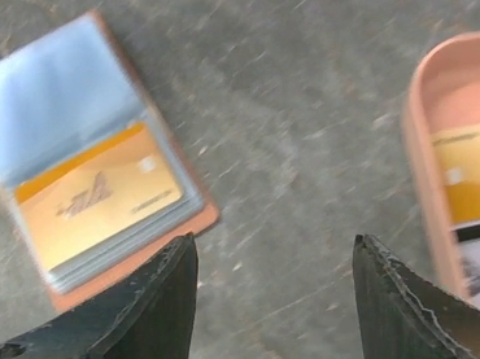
Prompt: What's your best estimate of how long the gold card at column 112, row 184 is? [cm]
Response: 8.5 cm.

